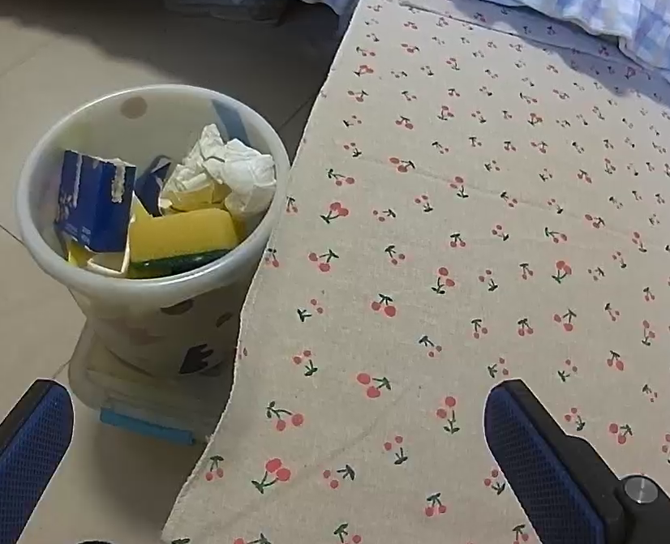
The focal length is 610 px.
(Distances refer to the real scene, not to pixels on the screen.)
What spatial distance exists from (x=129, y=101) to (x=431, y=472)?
334mm

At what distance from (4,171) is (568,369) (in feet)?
2.68

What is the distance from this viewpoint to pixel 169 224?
0.28 metres

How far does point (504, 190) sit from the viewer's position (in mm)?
338

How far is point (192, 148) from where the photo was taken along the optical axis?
372 millimetres

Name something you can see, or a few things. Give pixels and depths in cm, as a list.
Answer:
- white bin (167, 301): 27.1 cm
- cherry-print worktop (540, 263): 30.6 cm

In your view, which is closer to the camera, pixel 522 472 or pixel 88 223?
pixel 522 472

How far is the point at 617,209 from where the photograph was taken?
350 mm

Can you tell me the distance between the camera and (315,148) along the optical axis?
33.2cm

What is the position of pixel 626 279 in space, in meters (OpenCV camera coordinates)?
(0.207, 0.008, 0.312)

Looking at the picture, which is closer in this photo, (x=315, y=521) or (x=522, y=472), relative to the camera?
(x=522, y=472)

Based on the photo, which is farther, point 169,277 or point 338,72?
point 338,72

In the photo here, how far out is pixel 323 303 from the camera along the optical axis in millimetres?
268

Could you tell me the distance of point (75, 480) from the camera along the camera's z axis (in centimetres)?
46.1

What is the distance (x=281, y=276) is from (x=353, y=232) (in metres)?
0.05

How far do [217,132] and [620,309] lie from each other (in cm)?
32.0

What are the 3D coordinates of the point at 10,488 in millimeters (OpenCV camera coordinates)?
(-53, 37, 65)

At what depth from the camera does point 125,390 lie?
0.41 metres
